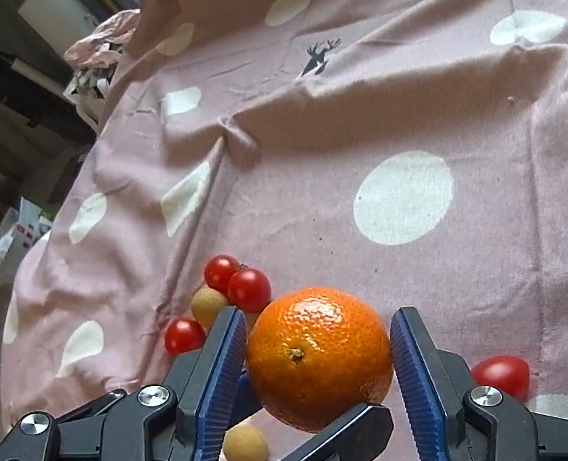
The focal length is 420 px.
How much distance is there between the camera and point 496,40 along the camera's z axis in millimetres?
273

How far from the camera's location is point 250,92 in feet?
1.381

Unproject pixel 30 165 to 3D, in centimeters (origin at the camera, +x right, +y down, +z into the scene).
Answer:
(-139.0, -33.1, 196.0)

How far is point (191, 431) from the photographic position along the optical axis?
0.245ft

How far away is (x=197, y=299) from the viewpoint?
279 millimetres

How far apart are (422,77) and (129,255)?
0.969 feet

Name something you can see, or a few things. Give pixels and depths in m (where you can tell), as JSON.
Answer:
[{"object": "pink dotted cloth", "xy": [455, 52]}, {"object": "large orange", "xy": [318, 356], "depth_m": 0.107}, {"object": "red tomato", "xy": [500, 374], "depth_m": 0.156}]

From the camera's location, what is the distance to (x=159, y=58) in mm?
588

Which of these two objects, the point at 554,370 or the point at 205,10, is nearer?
the point at 554,370

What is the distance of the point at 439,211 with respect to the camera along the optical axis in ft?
0.793

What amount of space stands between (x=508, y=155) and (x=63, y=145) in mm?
2016

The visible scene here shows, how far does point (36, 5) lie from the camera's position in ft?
2.942

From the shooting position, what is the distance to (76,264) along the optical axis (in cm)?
43.4

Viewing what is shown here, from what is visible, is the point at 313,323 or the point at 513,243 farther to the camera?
the point at 513,243

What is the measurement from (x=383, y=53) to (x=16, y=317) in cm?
51.5

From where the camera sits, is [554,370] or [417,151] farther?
[417,151]

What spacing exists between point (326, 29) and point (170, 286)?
311mm

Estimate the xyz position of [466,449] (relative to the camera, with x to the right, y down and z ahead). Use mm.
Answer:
(34, 43, 66)
